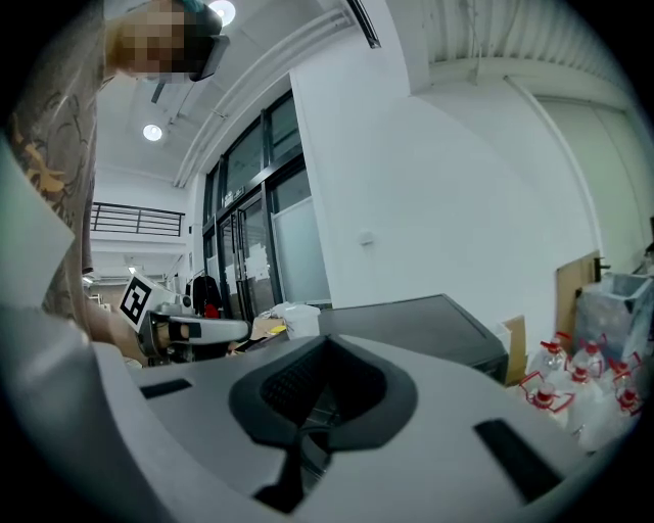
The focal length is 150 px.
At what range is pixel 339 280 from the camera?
1178 millimetres

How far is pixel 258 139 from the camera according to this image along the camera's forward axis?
2.412 meters

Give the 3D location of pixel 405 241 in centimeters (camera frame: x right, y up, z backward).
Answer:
(52.1, 12.1, -96.4)

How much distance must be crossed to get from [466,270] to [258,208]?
8.397ft

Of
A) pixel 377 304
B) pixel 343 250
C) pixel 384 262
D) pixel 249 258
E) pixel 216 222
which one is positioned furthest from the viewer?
pixel 216 222

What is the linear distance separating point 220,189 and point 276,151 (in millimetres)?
1804

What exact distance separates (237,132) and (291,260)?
3402mm

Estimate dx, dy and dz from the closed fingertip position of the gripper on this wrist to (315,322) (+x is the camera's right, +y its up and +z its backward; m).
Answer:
(-0.022, -0.098, -0.248)

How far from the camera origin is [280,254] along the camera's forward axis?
6.511 ft

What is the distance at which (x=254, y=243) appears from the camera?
2.220 m

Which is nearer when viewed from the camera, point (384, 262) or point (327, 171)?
point (384, 262)

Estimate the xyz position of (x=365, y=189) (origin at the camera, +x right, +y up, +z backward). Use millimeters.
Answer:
(286, 530, -1087)

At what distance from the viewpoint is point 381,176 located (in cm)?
102.0

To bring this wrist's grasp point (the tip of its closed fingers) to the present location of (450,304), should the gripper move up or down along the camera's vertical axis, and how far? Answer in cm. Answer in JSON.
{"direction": "down", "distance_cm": 9.3}

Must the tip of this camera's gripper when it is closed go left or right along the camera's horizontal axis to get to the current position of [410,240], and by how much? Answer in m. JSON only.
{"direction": "right", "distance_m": 0.557}

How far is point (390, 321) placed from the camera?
426mm

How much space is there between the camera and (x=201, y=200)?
3.302 metres

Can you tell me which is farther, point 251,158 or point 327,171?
point 251,158

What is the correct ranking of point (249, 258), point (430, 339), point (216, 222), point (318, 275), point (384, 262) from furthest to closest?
point (216, 222)
point (249, 258)
point (318, 275)
point (384, 262)
point (430, 339)

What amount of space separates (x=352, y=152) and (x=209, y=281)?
10.390 feet

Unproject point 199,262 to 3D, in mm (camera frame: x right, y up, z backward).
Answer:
(-3120, -60, -3140)

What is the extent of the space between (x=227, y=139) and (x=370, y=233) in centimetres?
406.9

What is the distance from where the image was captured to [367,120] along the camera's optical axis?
103.9 centimetres

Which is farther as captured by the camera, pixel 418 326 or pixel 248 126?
pixel 248 126

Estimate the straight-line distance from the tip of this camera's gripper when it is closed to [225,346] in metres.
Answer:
0.145

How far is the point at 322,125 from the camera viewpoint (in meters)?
1.262

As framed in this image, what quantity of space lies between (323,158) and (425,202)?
0.951 meters
